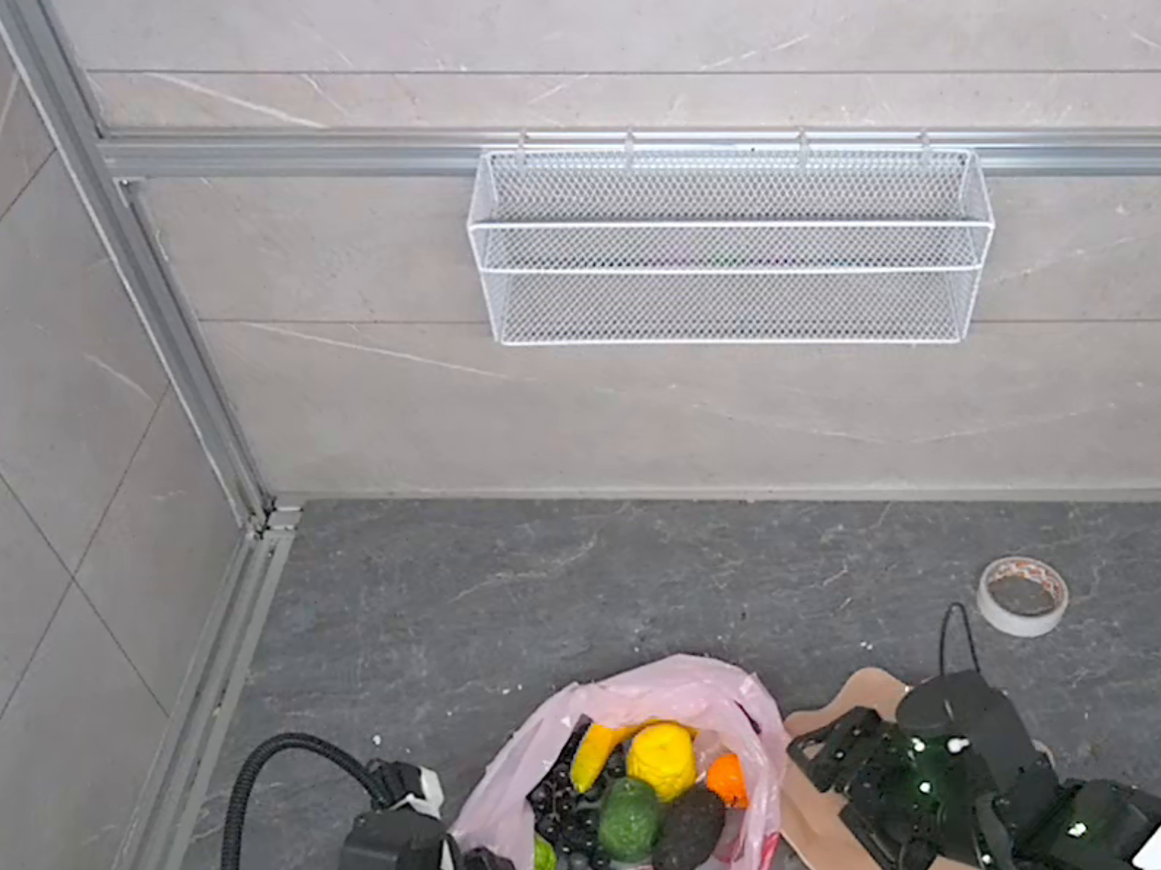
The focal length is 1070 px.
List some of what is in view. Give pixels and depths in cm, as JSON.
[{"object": "green bumpy fruit", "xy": [630, 816], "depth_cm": 91.3}, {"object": "white wire mesh basket", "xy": [873, 265], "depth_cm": 89.3}, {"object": "dark avocado", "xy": [690, 823], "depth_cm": 92.2}, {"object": "white tape roll", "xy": [1002, 617], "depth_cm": 110.9}, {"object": "yellow lemon", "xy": [666, 753], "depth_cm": 95.5}]
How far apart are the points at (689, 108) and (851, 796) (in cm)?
59.6
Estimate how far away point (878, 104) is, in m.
0.91
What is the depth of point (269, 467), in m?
1.24
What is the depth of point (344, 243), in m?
1.01
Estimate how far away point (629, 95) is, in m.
0.91
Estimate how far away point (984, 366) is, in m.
1.13
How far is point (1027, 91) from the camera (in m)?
0.91
